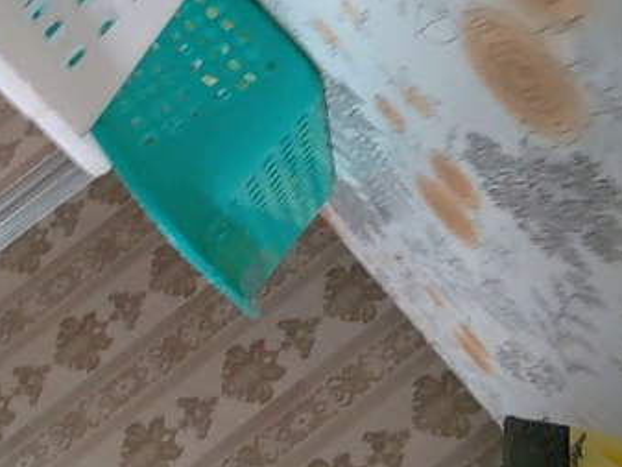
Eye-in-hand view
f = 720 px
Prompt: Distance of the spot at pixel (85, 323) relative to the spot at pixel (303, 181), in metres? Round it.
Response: 0.46 m

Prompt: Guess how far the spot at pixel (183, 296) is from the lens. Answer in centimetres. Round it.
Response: 79 cm

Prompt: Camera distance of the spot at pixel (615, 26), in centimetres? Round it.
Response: 15 cm

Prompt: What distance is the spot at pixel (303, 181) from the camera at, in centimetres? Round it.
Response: 44 cm

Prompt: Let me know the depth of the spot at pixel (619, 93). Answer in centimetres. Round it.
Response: 16 cm

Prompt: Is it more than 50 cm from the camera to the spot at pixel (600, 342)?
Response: No

